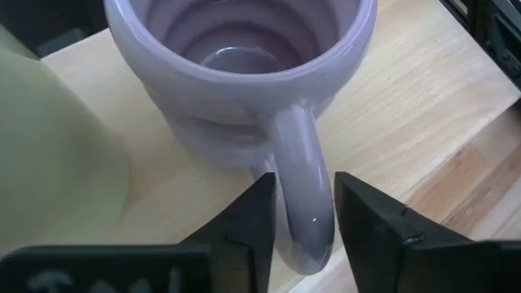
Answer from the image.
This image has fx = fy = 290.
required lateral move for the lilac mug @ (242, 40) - Left
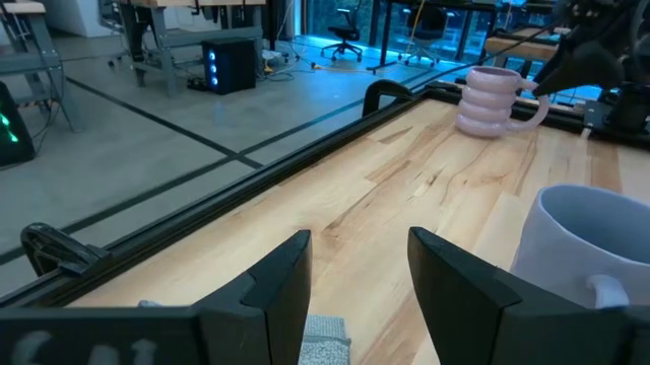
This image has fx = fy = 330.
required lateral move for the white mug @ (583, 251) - Right
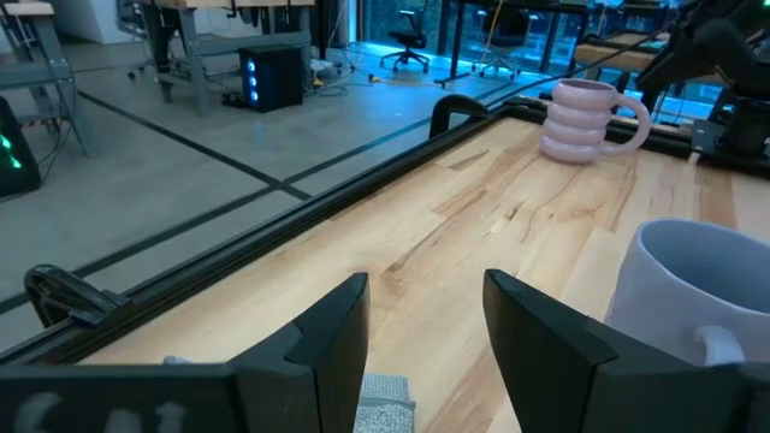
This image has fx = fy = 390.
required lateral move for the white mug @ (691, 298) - Right
